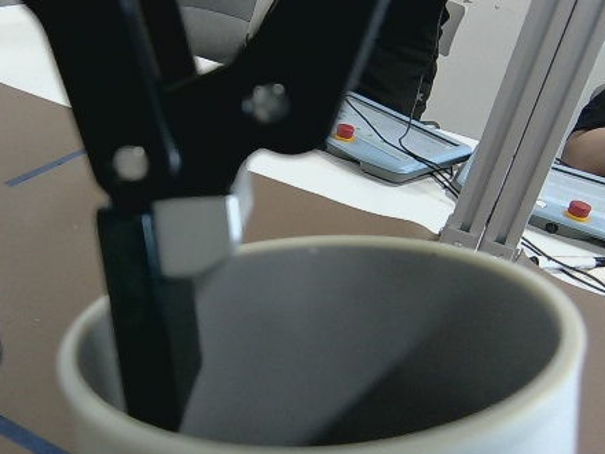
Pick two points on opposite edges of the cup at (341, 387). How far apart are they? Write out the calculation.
Real size: about 8.1 cm
Opposite edges: (62, 387), (578, 387)
Apparent size = 578 - 62 = 516 px
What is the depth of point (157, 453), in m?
0.085
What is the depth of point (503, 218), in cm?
56.1
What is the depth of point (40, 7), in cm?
9.0
